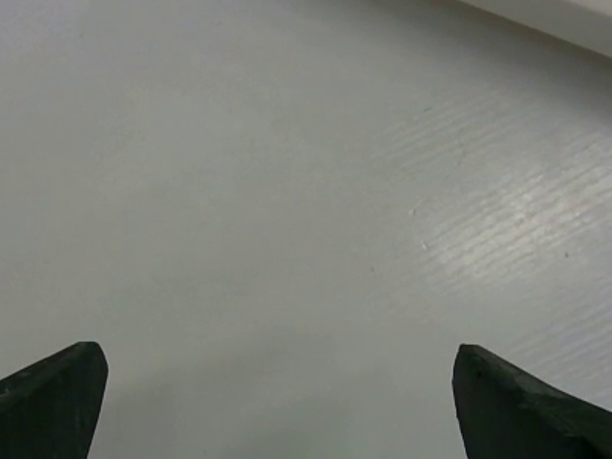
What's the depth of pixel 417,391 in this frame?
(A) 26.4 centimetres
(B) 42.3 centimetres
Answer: (A)
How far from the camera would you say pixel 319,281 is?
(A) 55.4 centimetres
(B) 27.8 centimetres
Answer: (B)
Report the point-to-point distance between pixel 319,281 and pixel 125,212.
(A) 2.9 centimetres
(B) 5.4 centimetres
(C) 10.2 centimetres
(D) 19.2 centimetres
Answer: (C)
